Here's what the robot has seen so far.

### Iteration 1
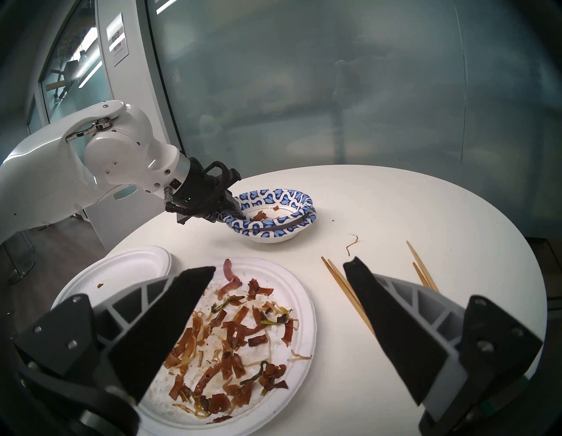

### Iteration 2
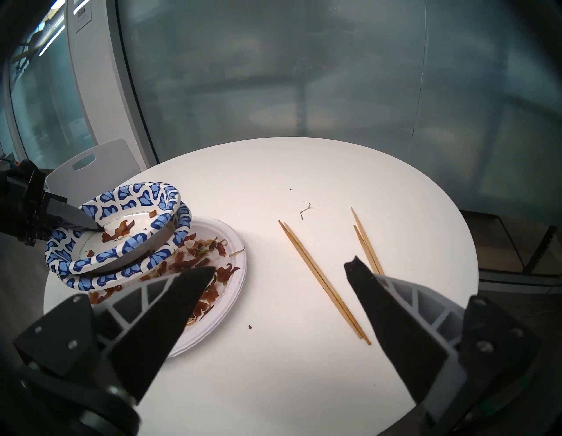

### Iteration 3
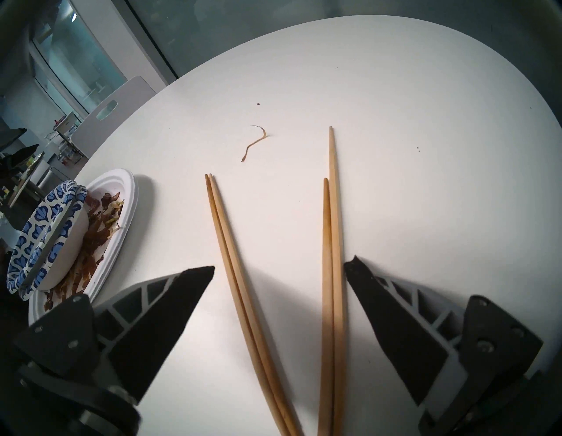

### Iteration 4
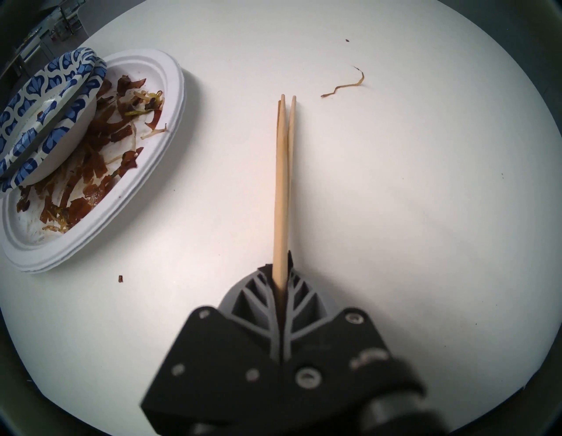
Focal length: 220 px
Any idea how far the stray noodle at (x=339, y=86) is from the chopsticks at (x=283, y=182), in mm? 129 mm
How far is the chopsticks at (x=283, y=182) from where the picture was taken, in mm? 131 mm
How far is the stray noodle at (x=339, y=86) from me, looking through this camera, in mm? 190 mm
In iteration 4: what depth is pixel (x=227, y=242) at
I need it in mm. 141 mm
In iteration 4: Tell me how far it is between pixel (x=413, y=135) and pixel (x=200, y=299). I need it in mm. 202 mm
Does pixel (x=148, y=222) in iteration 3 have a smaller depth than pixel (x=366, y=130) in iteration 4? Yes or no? no
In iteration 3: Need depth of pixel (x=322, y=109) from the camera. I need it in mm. 228 mm
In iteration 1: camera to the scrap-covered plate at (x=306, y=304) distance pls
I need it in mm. 252 mm
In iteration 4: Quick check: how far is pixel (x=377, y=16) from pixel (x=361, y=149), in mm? 269 mm
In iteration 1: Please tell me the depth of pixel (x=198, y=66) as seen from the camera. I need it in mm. 938 mm
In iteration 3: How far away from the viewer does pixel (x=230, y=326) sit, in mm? 132 mm
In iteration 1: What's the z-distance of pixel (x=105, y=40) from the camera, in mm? 1049 mm
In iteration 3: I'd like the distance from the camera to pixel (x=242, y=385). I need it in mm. 110 mm
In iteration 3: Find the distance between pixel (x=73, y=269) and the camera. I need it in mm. 229 mm
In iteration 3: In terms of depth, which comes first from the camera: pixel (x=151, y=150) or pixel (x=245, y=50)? pixel (x=151, y=150)
